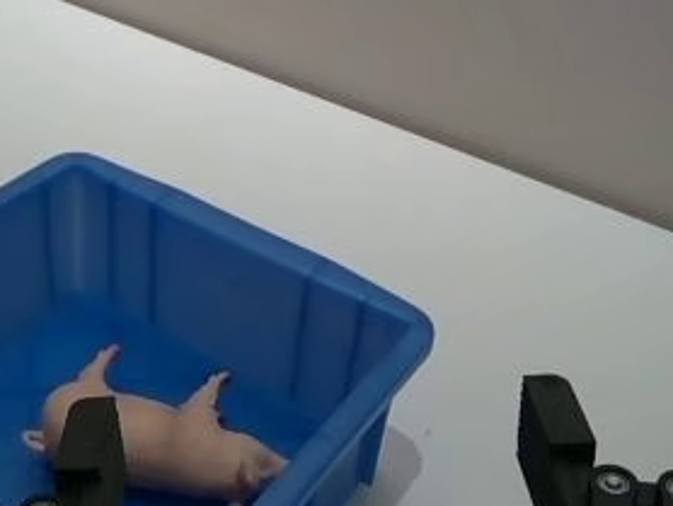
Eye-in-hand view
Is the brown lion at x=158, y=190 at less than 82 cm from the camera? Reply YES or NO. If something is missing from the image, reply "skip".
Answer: skip
